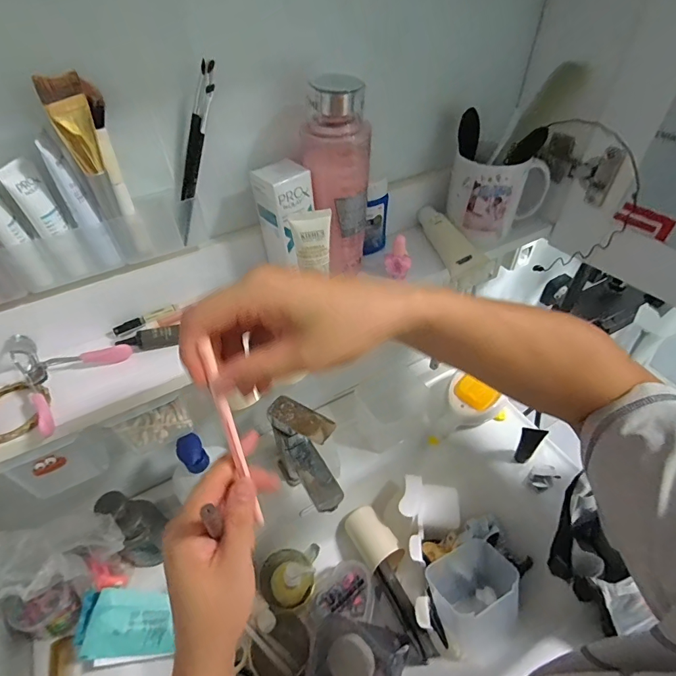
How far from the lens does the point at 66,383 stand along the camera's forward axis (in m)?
0.36

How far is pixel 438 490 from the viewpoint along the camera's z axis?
700mm

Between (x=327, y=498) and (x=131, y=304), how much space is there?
0.34m

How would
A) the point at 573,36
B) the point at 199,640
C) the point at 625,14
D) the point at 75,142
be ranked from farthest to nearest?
the point at 573,36 > the point at 625,14 > the point at 75,142 > the point at 199,640

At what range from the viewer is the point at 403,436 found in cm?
73.9

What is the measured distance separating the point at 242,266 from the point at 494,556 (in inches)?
20.90

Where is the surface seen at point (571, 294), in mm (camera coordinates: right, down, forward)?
(463, -84, 808)

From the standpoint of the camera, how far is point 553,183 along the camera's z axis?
0.51 meters

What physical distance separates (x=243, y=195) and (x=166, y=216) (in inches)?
2.98

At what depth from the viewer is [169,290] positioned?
1.402 feet

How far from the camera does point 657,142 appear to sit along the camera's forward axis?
420 mm

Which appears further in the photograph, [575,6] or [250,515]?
[575,6]

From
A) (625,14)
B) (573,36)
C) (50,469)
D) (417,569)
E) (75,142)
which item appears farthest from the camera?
(417,569)

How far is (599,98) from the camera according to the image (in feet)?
1.44

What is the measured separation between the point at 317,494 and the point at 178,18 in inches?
24.54

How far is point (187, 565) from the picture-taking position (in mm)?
234

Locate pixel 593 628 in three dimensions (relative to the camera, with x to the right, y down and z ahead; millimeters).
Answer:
(329, 376, 509)

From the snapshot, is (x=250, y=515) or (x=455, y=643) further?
(x=455, y=643)

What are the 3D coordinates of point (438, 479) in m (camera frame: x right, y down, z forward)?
(0.181, 0.256, 0.717)

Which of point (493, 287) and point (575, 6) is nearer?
point (575, 6)

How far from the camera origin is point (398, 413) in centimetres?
74.2

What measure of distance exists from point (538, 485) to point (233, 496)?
22.16 inches

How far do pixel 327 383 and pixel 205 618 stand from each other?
528mm
